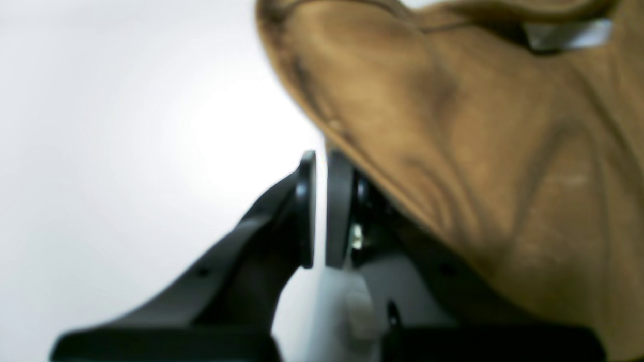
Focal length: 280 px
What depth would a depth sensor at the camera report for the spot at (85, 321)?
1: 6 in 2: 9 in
1: 6 in
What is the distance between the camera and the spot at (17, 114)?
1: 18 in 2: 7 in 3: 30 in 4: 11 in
2: 7 in
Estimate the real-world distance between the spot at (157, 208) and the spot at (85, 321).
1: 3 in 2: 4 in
1: 3 in
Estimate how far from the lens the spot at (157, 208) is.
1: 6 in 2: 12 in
1: 6 in
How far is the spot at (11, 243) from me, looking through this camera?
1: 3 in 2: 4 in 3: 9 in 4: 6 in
4: 6 in
